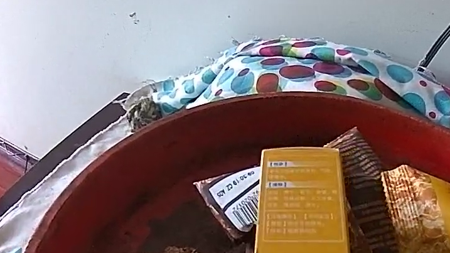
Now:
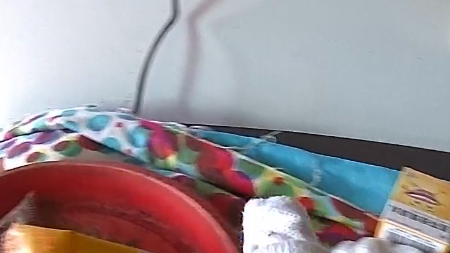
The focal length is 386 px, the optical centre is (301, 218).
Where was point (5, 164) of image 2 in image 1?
[282, 84]
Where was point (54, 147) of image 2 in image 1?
[348, 83]
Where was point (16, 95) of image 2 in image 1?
[262, 12]
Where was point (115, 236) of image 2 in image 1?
hidden
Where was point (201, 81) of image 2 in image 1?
out of view
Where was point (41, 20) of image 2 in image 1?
out of view
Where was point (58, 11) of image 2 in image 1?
out of view
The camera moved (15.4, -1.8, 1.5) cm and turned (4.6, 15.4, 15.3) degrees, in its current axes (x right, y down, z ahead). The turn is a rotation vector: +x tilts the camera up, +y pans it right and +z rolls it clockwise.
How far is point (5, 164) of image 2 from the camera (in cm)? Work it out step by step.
Match in image 1: (282, 84)
Lens distortion: too large to triangulate
Depth by eye ≈ 28.0 cm
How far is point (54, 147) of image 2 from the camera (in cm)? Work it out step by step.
Match in image 1: (348, 83)
Lens distortion: too large to triangulate
Depth by eye ≈ 29.5 cm
